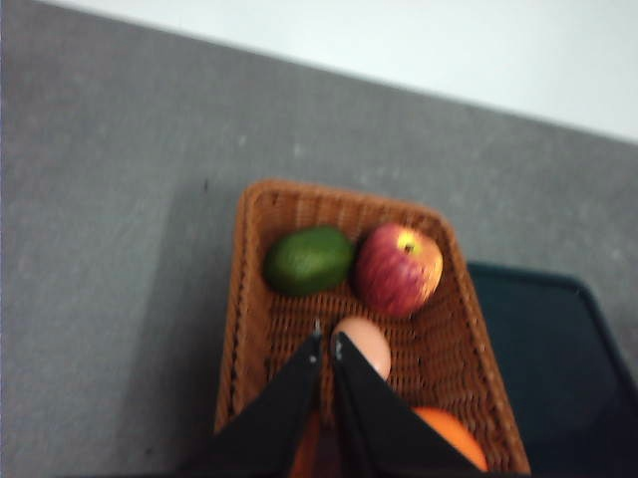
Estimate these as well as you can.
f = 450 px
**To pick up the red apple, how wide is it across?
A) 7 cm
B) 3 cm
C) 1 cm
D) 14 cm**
A)

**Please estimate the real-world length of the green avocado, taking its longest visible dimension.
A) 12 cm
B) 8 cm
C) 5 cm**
B)

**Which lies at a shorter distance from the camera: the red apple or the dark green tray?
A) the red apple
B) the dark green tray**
A)

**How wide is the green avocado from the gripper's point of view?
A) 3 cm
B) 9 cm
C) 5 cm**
C)

